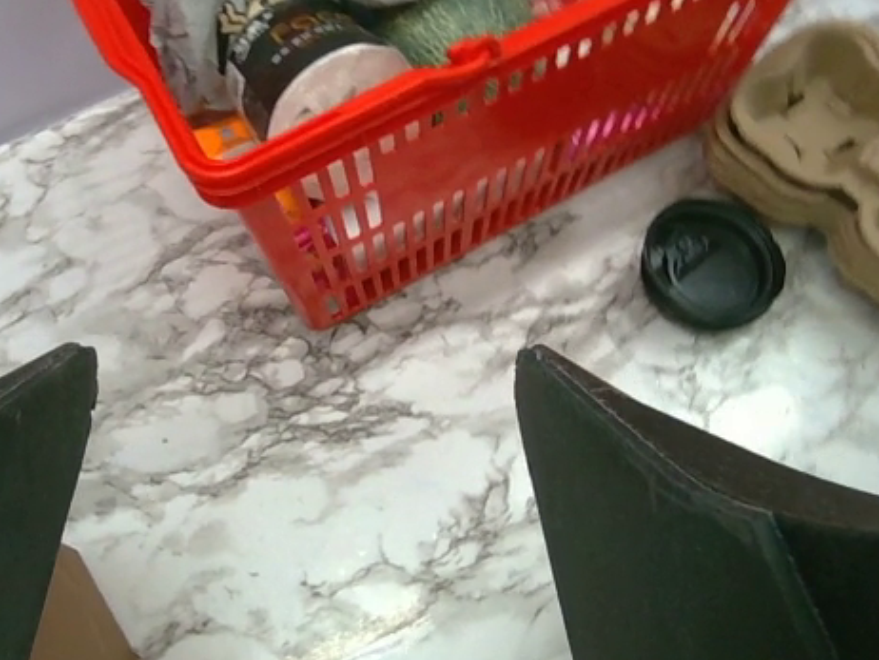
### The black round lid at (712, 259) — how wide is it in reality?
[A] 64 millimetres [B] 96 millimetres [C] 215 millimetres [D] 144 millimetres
B

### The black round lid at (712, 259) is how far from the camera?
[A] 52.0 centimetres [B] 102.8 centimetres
A

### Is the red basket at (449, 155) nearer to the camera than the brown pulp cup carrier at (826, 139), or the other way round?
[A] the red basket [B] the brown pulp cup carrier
A

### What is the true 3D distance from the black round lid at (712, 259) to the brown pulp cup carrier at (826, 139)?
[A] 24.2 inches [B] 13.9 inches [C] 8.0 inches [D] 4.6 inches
D

